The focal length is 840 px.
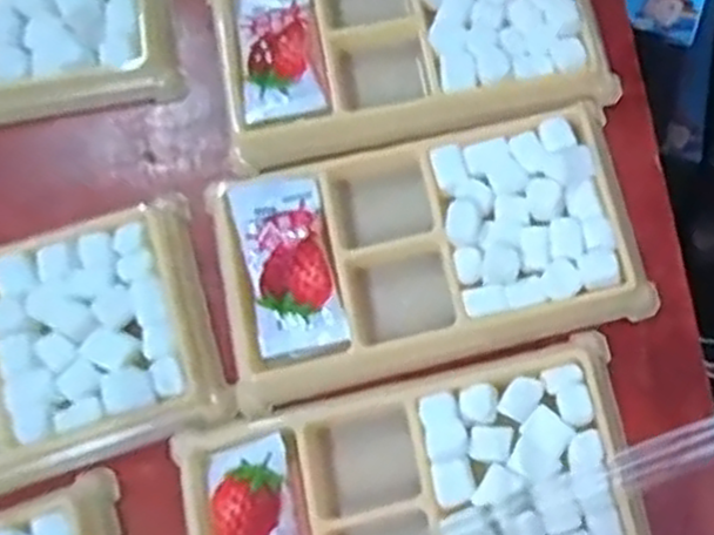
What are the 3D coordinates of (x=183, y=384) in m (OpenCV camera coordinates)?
(-0.050, 0.036, 0.278)

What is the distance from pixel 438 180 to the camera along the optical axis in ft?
0.939

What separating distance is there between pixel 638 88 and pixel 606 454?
0.440 ft

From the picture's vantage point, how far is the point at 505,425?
0.851 ft

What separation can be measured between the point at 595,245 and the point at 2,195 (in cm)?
20.3

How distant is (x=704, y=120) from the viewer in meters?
0.574

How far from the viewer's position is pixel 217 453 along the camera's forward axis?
276mm

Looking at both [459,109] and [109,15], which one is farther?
[109,15]

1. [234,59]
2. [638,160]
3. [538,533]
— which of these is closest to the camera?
[538,533]

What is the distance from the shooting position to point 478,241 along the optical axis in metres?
0.276

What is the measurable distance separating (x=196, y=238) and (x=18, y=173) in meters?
0.068

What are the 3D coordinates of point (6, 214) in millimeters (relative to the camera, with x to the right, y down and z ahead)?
(-113, -18, 323)

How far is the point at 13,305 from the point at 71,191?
0.145 ft

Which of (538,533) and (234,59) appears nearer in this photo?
(538,533)

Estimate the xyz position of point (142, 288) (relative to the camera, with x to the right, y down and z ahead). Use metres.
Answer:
(-0.064, 0.007, 0.293)

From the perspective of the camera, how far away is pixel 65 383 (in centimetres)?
28.8

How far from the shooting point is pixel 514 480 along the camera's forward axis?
25.1cm

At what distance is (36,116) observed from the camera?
1.090ft

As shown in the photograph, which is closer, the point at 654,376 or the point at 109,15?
the point at 654,376

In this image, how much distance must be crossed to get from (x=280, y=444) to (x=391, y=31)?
14.9cm

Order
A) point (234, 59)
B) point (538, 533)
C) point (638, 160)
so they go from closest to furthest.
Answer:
point (538, 533)
point (638, 160)
point (234, 59)

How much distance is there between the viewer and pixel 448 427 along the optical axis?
0.849 feet

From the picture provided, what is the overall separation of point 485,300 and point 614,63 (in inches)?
4.08
